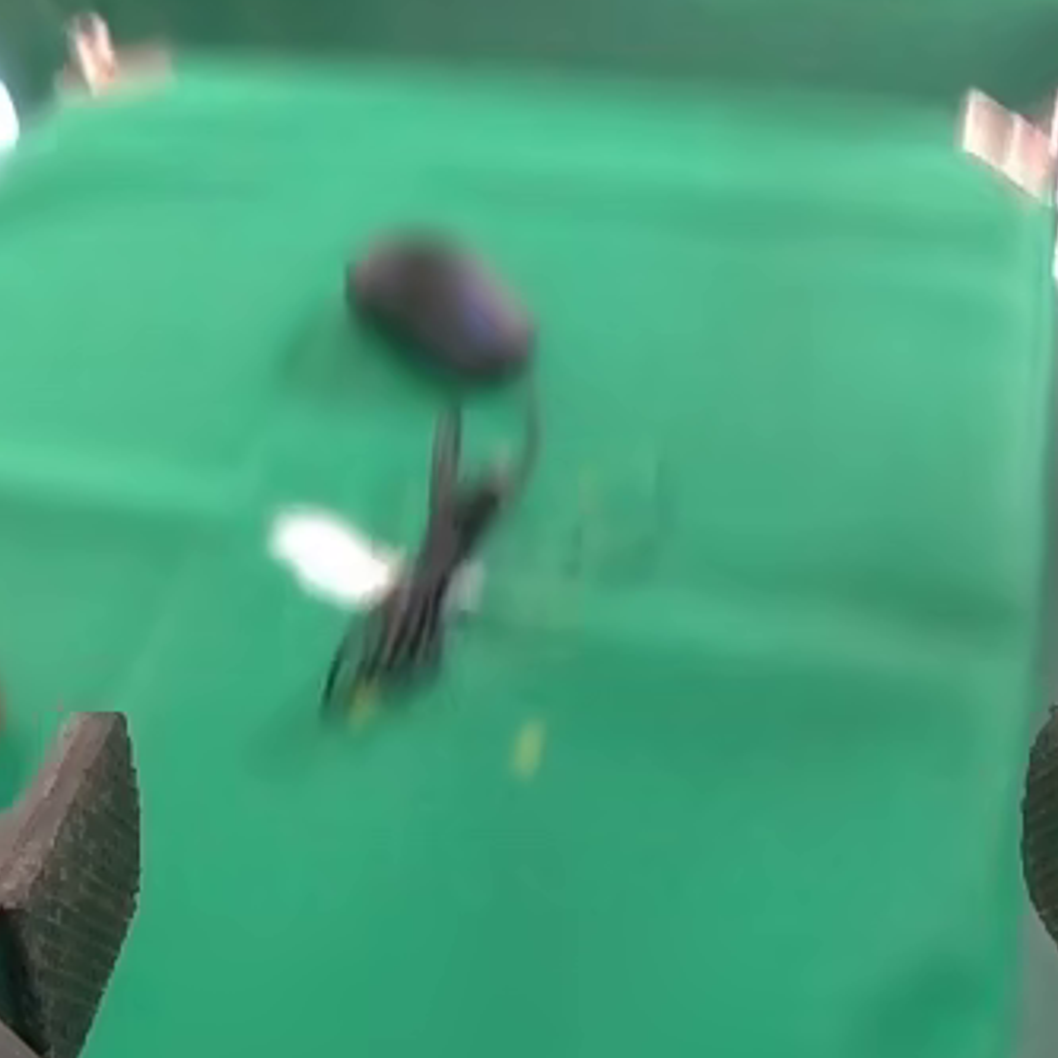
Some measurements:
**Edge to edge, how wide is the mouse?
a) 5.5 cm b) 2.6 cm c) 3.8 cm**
a

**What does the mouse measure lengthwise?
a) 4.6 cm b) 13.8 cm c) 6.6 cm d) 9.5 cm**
d

